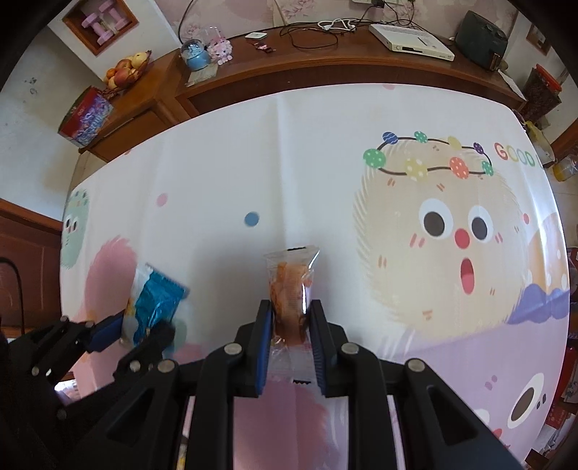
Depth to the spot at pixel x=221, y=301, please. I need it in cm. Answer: roughly 14.2 cm
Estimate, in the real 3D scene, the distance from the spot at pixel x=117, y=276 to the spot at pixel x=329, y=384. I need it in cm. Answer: roughly 20.3 cm
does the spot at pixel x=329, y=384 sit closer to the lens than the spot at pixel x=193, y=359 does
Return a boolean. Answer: true
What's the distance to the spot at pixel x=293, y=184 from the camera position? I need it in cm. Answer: roughly 14.8 cm
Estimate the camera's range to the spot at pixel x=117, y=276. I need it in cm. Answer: roughly 16.2 cm
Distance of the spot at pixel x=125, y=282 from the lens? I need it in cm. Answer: roughly 15.9 cm
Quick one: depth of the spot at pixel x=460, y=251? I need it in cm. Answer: roughly 12.1 cm
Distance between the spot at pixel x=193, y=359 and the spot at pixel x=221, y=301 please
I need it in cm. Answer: roughly 5.2 cm
